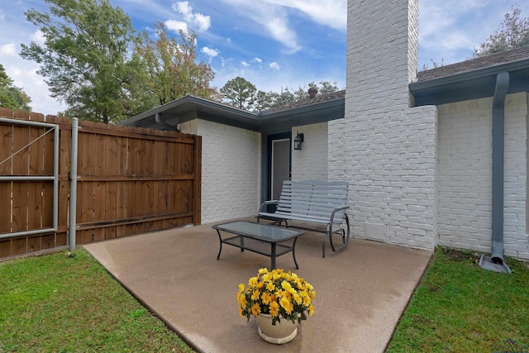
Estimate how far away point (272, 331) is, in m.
1.63
